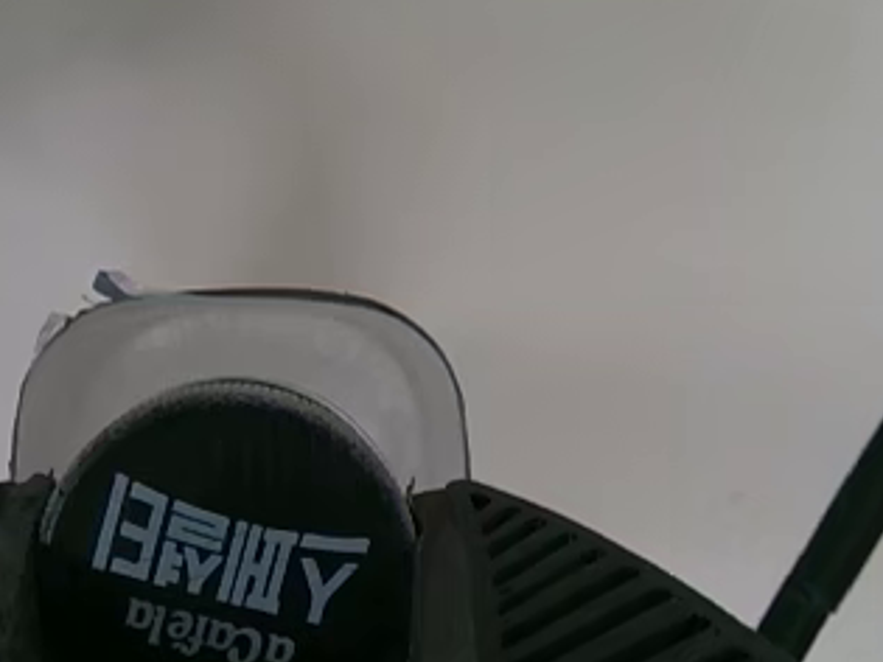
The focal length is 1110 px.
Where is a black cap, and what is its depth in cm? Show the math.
Location: (228, 551)
Endpoints: (40, 573), (410, 573)
Apparent size = 410 - 40 = 370 px
True size ~ 3.6 cm
Depth = focal length * true size / apparent size = 1110 * 3.6 / 370 = 10.8 cm
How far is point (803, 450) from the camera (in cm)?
34.3
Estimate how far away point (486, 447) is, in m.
0.34
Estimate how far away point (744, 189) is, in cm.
34.7
